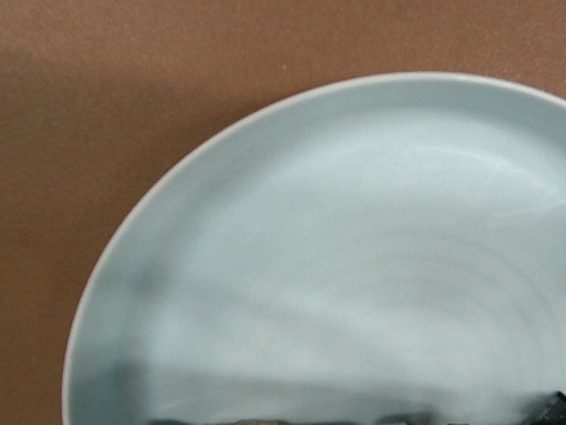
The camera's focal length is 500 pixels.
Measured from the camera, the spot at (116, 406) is 5.7 in away.
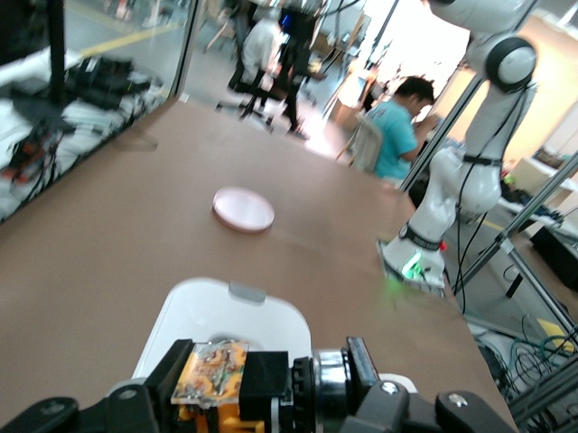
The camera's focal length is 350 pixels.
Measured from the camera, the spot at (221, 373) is 5.2 in away.
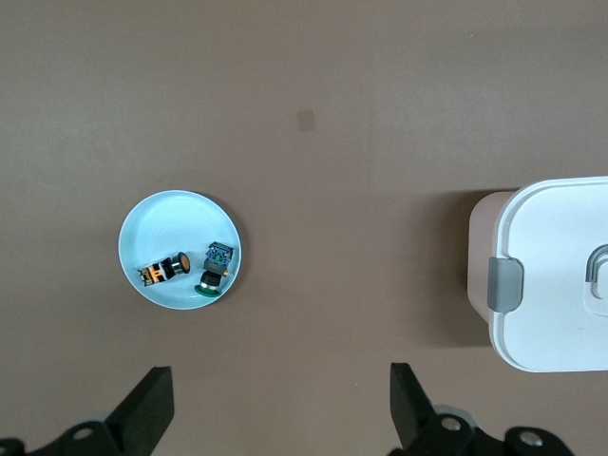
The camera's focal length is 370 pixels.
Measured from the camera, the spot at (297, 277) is 22.8 in away.
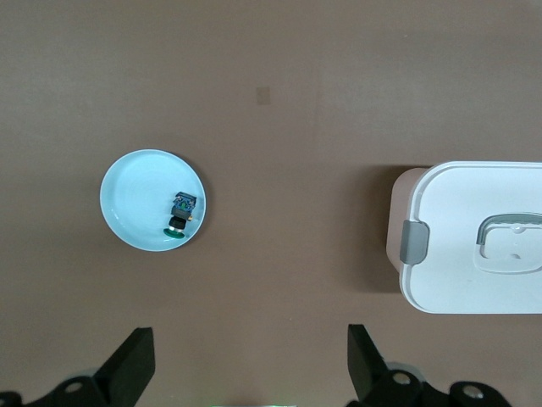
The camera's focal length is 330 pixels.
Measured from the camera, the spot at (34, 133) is 22.3 in away.
